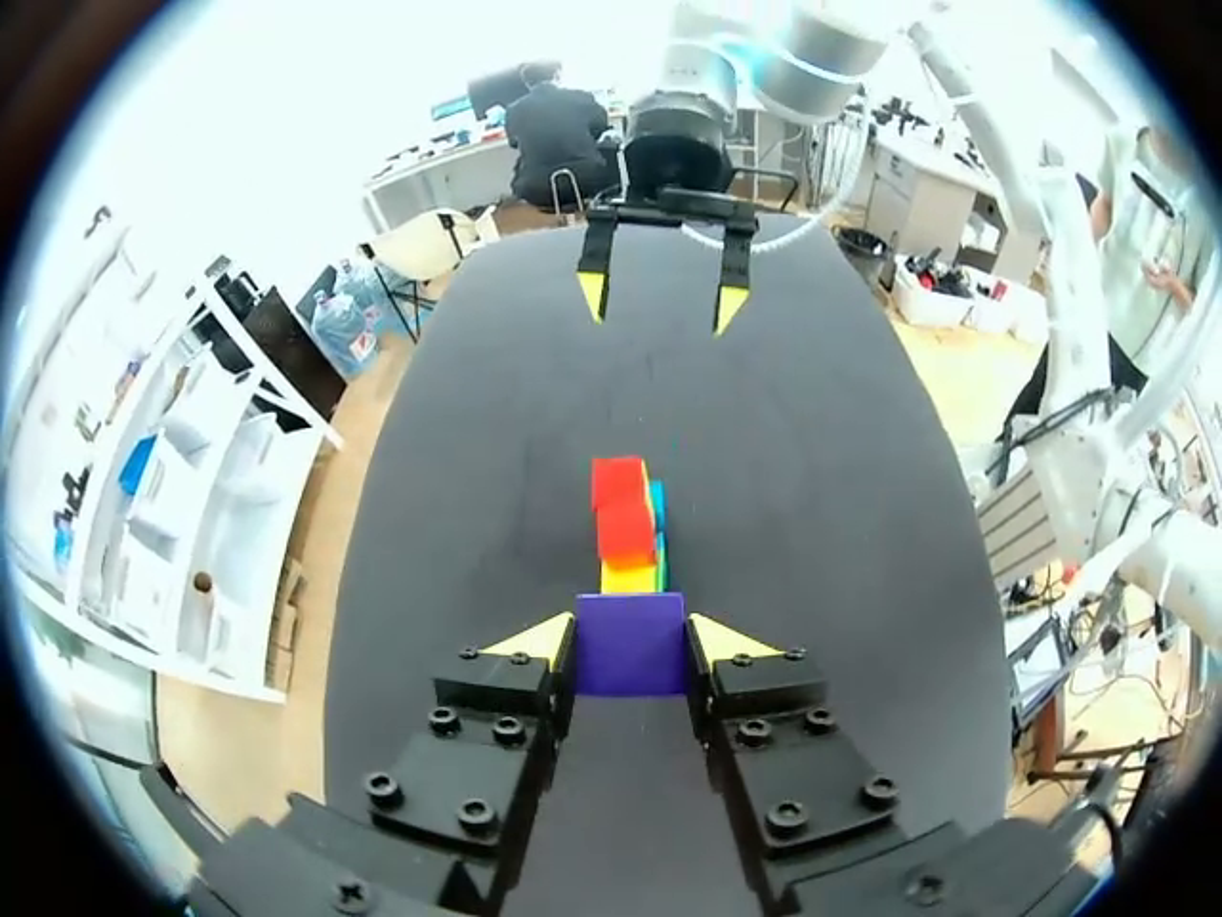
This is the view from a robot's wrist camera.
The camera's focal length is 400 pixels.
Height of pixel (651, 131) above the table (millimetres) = 268
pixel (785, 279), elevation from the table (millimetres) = 0
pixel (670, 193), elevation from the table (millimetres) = 210
